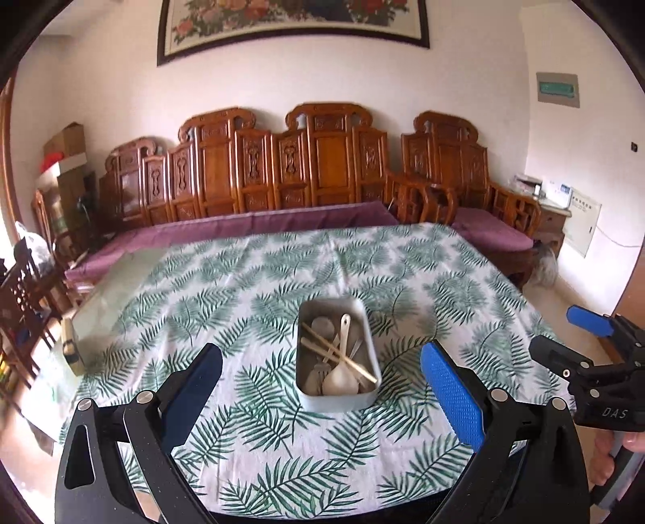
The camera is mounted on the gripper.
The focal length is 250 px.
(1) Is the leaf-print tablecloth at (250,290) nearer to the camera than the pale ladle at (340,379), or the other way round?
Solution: the pale ladle
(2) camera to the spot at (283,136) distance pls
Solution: 130.4 cm
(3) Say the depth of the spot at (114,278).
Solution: 65.6 cm
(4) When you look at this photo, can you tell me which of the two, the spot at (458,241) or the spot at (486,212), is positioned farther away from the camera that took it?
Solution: the spot at (486,212)
